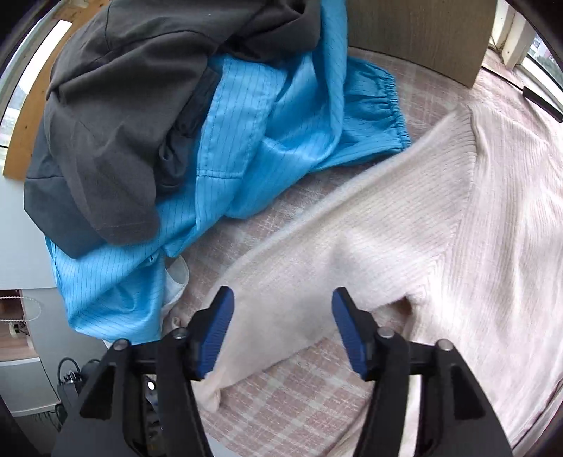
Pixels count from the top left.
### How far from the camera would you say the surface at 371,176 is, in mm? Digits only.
157

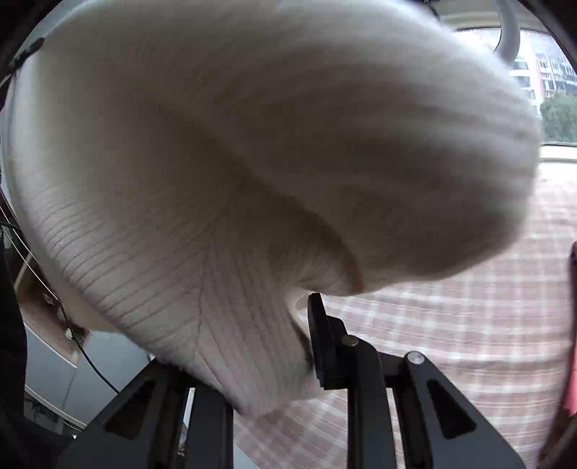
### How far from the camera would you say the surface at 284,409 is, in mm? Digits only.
284

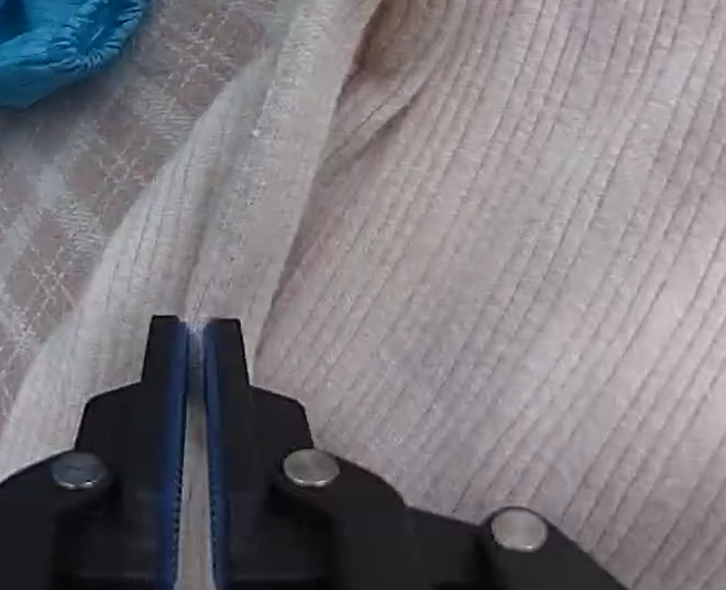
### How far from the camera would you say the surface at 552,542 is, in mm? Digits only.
76

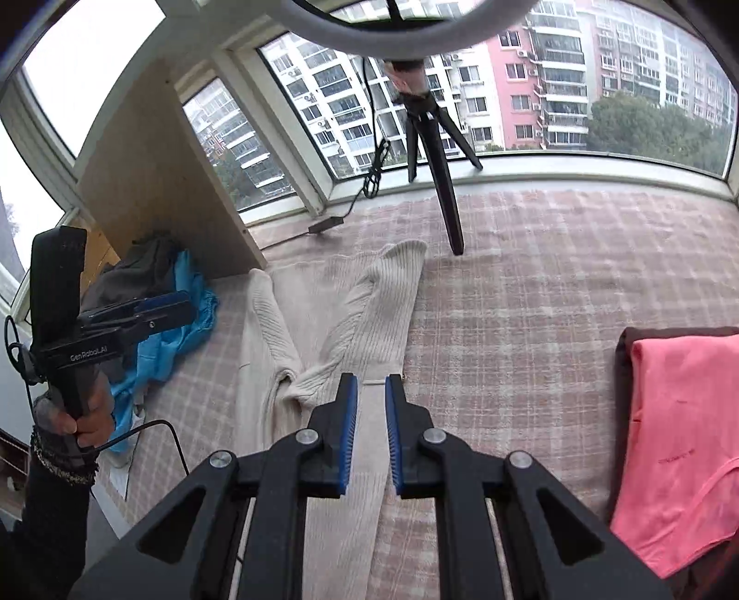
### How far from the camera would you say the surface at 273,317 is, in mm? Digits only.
365

